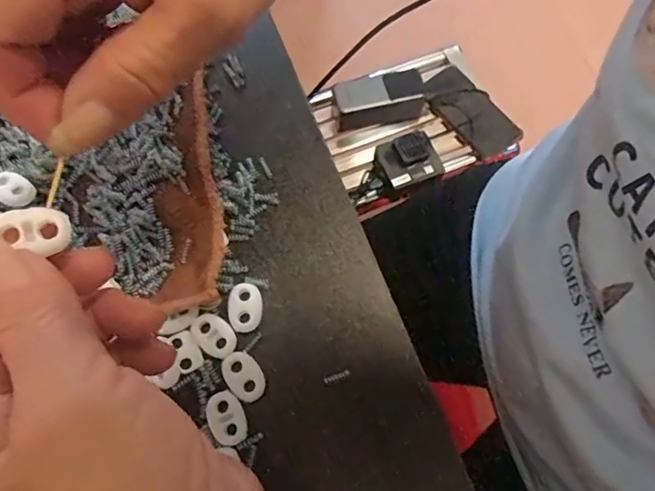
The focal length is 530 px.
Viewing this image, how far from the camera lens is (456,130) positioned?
0.77m

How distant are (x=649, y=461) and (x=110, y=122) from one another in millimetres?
302

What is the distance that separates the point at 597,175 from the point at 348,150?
557 millimetres

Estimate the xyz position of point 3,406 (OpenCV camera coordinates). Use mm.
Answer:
(-82, 41, 134)

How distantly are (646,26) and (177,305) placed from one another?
22.5 centimetres

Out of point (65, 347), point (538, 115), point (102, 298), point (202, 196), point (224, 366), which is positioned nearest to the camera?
point (65, 347)

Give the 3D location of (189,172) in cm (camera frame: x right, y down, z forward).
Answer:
(-6.9, -3.7, 26.5)

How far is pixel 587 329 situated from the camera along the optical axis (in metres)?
0.29

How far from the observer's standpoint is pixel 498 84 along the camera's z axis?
729 mm

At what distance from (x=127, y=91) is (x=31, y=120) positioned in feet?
0.09

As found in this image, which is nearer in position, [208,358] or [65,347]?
[65,347]

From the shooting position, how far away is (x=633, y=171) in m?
0.22

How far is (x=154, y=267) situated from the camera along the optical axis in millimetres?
249

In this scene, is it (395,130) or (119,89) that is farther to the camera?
(395,130)

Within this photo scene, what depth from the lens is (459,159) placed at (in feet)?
2.58

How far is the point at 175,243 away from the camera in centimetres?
25.5

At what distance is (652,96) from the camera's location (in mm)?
208

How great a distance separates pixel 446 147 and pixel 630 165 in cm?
57.0

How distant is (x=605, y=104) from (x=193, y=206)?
0.20 m

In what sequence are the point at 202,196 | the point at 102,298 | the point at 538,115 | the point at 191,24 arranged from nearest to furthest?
the point at 191,24 → the point at 102,298 → the point at 202,196 → the point at 538,115

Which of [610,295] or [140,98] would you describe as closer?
[140,98]

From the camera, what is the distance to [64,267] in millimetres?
170

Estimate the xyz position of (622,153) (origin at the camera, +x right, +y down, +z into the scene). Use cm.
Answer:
(12.5, -3.9, 22.4)
